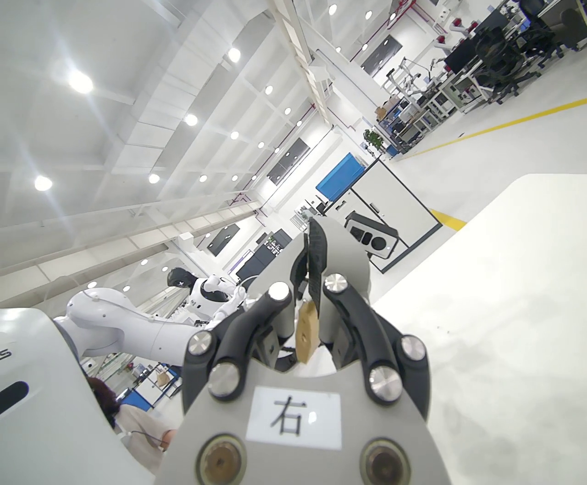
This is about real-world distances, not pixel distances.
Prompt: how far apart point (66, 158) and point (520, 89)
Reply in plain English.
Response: My estimate is 690 centimeters.

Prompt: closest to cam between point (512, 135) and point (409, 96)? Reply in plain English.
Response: Closer: point (512, 135)

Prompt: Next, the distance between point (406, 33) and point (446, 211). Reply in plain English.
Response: About 668 centimeters.

